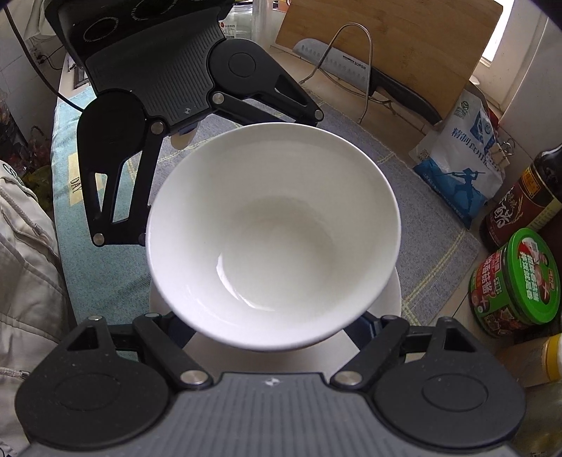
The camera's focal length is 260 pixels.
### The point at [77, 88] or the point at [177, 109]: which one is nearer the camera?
The point at [177, 109]

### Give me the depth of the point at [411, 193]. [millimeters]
298 millimeters

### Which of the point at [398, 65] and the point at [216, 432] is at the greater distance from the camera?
The point at [398, 65]

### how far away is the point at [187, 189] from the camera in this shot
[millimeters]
124 millimeters

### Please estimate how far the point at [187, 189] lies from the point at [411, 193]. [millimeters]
280 millimeters

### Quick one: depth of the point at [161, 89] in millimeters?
123 millimeters

